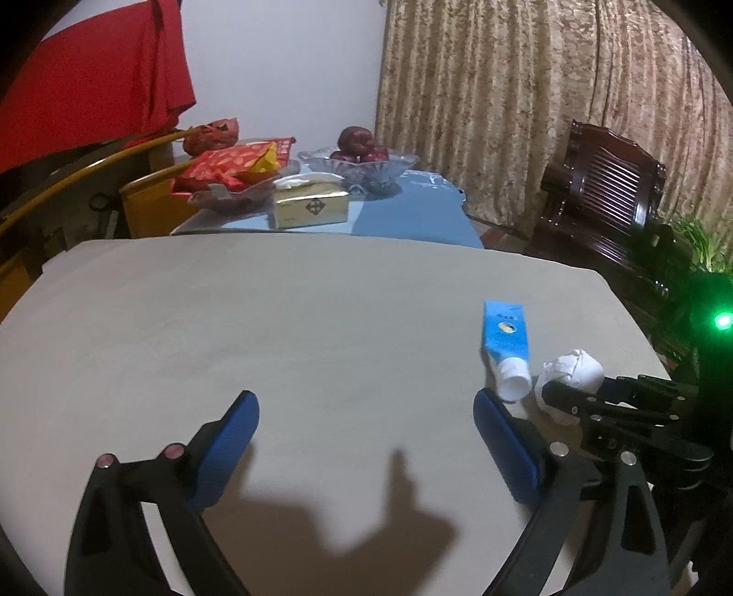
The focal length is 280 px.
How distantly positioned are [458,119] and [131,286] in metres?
2.18

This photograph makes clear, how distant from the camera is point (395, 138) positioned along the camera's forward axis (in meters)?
2.03

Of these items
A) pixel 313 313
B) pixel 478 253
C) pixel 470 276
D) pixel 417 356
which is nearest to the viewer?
pixel 417 356

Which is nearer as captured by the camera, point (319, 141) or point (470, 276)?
point (470, 276)

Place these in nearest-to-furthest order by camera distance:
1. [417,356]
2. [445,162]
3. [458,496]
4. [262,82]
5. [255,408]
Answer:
[255,408] < [458,496] < [417,356] < [262,82] < [445,162]

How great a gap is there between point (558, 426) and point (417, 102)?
2.35 metres

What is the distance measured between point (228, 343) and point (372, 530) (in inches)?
7.62

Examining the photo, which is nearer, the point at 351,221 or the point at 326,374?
the point at 326,374

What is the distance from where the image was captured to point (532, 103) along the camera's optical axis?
1.26 metres

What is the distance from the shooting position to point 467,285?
319 mm

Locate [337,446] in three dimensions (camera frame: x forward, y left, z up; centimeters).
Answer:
(16.9, 1.9, -8.8)

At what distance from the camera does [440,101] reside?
1.62 meters

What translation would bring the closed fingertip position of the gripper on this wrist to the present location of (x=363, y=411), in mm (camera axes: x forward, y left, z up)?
(60, 2, -36)

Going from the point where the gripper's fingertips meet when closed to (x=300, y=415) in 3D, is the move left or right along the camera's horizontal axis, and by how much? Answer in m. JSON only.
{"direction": "left", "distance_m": 0.046}

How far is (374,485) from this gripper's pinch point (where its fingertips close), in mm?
74

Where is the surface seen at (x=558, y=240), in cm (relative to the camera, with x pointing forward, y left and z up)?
(100.3, -84.8, 31.3)

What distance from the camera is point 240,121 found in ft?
3.91

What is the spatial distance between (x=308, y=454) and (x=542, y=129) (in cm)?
213.5

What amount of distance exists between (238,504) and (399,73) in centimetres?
259.2

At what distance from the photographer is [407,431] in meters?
0.18

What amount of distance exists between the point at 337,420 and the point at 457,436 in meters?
0.09

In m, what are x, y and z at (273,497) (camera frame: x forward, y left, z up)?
(0.137, 0.056, -0.112)

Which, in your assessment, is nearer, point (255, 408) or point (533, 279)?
point (255, 408)

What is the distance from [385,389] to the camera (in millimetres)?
206

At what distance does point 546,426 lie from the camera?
6.87 inches

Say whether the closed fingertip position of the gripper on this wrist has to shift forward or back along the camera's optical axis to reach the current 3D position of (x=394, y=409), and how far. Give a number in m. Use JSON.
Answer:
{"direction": "forward", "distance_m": 0.062}

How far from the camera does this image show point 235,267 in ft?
1.08
